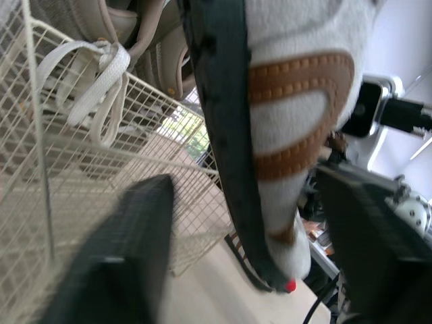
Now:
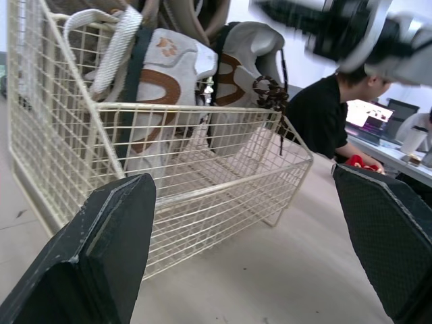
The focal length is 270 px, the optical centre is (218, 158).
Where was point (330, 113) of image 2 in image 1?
hidden
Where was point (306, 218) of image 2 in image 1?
[210, 280]
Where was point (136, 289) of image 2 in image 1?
on the gripper
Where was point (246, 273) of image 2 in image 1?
out of view
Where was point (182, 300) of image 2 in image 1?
out of view
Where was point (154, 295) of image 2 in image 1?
out of view
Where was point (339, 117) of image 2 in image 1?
hidden
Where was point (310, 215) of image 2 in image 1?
[214, 278]
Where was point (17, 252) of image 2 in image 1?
out of view
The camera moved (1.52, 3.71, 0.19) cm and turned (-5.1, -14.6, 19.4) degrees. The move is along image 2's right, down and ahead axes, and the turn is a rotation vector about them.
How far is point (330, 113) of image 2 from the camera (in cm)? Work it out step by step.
Match in image 1: hidden, so can't triangulate
Depth by eye ≈ 101.1 cm
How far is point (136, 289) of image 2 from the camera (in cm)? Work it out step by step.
Match in image 1: it moves with the camera, so can't triangulate
Depth by eye ≈ 7.5 cm
